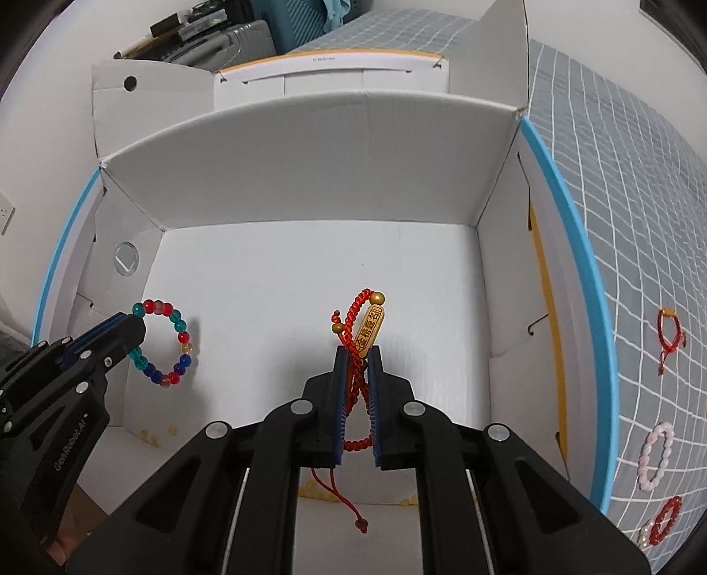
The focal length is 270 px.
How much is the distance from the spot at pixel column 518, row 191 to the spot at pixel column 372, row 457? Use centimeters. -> ~19 centimeters
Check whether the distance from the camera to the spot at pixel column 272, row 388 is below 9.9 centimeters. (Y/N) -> N
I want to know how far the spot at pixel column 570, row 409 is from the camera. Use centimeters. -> ~8 centimeters
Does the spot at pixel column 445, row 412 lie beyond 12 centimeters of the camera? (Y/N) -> Y
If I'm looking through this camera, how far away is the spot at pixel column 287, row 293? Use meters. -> ~0.21 meters
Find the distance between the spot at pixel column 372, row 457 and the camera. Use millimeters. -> ~154 millimeters
